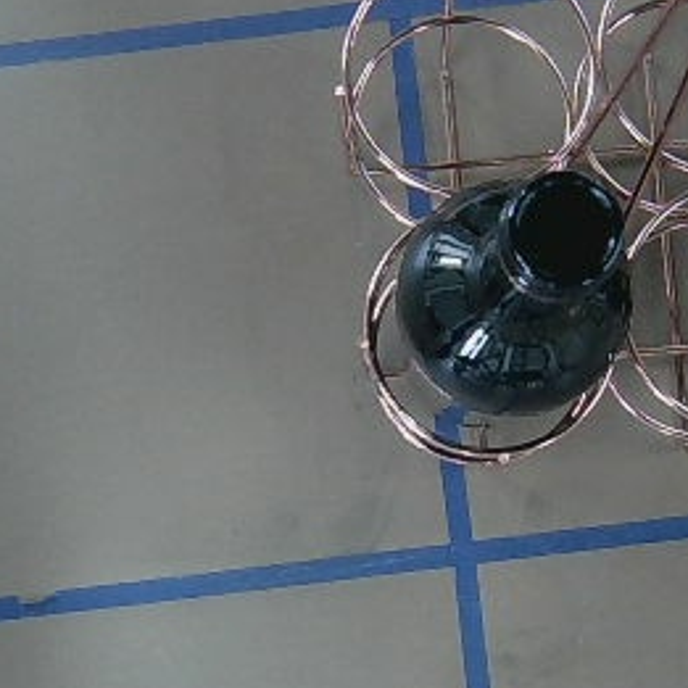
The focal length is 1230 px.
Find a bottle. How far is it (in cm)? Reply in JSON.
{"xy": [512, 275], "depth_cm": 27.6}
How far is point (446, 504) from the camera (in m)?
0.523
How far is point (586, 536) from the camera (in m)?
0.522
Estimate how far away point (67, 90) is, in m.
0.531
